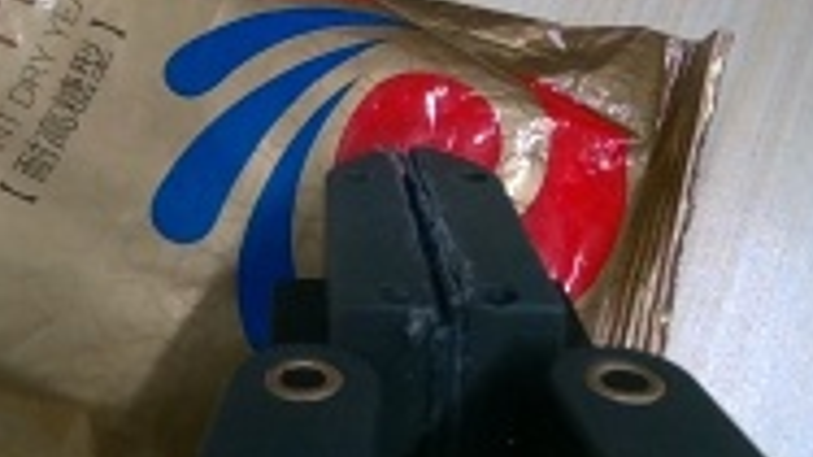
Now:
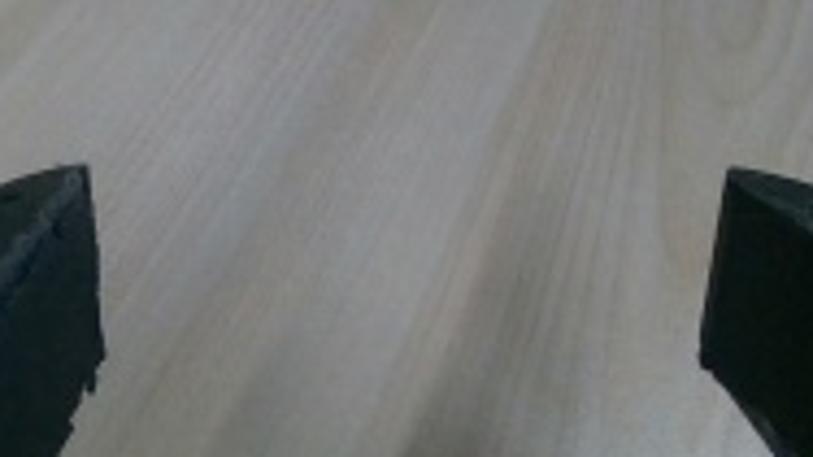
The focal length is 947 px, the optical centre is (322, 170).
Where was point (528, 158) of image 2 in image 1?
out of view
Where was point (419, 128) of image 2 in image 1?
hidden
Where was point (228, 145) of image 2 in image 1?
out of view
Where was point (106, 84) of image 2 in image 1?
hidden
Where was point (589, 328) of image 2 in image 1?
out of view
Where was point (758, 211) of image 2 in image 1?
on the gripper
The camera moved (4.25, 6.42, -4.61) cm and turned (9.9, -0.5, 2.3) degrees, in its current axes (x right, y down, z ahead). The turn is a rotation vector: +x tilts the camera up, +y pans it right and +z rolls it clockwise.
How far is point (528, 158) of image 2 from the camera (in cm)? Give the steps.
Match in image 1: out of view, so can't triangulate
Depth by eye ≈ 16.5 cm
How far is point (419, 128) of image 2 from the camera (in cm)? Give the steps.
Match in image 1: hidden, so can't triangulate
Depth by eye ≈ 16.7 cm
